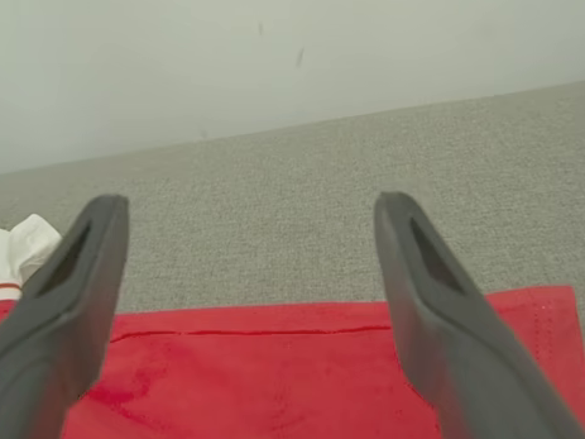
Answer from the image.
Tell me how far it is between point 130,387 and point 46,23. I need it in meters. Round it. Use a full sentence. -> The estimated distance from point 46,23 to point 130,387 is 0.46 meters.
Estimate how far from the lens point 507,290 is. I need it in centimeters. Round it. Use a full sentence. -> The camera is separated from point 507,290 by 28 centimeters.
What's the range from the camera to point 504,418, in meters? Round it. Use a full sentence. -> The range from the camera to point 504,418 is 0.07 meters.
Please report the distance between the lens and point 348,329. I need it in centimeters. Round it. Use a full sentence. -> Seen from the camera, point 348,329 lies at a depth of 27 centimeters.
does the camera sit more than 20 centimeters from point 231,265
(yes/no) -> Yes.
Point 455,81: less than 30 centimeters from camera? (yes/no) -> No.
